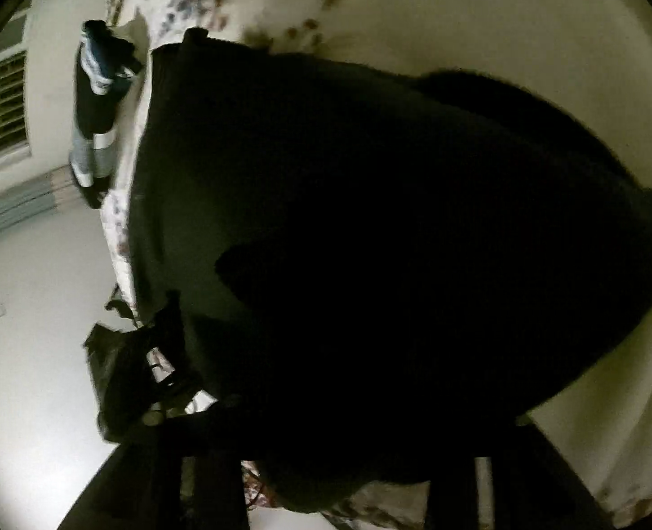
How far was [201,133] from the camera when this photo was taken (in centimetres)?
15.3

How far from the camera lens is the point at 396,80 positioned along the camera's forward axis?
0.092m

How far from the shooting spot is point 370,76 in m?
0.097

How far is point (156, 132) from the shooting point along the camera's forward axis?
0.182 metres

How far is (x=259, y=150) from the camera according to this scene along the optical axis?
12.9 cm

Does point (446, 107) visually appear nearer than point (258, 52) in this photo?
Yes

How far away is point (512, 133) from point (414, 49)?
49mm

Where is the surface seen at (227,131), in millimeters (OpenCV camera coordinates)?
(-57, -77, 139)

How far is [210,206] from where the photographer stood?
0.158m

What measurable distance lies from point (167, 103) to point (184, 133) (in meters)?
0.049

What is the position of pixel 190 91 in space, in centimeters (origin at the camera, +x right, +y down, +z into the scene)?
(-9.9, -12.7, 15.4)

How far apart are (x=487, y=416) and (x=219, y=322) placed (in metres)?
0.154

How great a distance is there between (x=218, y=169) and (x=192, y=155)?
3.4 centimetres

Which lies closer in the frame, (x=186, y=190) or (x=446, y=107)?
(x=446, y=107)

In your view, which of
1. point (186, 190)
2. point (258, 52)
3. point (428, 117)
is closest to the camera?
point (428, 117)

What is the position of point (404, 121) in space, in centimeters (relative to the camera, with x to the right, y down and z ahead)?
(3.0, -5.6, 9.3)

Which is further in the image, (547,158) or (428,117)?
(428,117)

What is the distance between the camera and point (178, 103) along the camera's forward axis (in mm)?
163

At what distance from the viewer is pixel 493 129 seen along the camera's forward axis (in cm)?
7.5

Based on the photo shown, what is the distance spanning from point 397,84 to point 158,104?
0.205 metres

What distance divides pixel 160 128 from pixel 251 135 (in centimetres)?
11.9

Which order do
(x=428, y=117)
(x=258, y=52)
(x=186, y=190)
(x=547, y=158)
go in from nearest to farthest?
(x=547, y=158) → (x=428, y=117) → (x=258, y=52) → (x=186, y=190)

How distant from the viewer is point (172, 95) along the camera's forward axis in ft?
0.545
